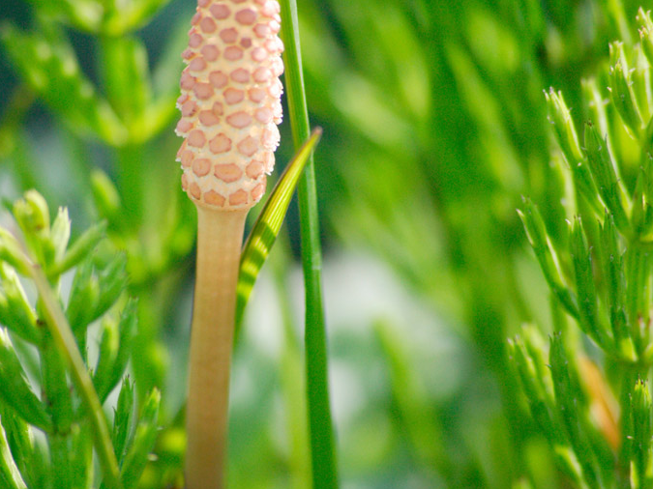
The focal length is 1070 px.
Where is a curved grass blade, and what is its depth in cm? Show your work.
Location: (269, 226)
Edges: (234, 334), (319, 128)
Span in the image = sqrt((319 - 234)^2 + (334 - 128)^2) = 223 px
Physical span ≈ 2.4 cm
Distance = focal length * physical span / span in the image = 1070 * 2.4 / 223 = 11.5 cm
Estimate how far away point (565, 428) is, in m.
0.122
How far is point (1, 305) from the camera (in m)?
0.101
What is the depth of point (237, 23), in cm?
10.6
